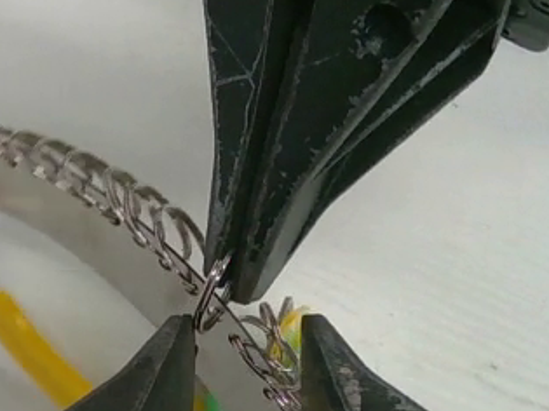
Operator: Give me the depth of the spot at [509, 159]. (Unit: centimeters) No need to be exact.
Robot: 31 centimeters.
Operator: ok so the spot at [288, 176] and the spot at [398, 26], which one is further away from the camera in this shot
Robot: The spot at [288, 176].
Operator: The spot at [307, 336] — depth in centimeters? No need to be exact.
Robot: 13 centimeters.
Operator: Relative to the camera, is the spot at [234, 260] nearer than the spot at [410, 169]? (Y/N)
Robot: Y.
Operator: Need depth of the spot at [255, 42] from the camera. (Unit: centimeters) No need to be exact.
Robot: 11 centimeters.
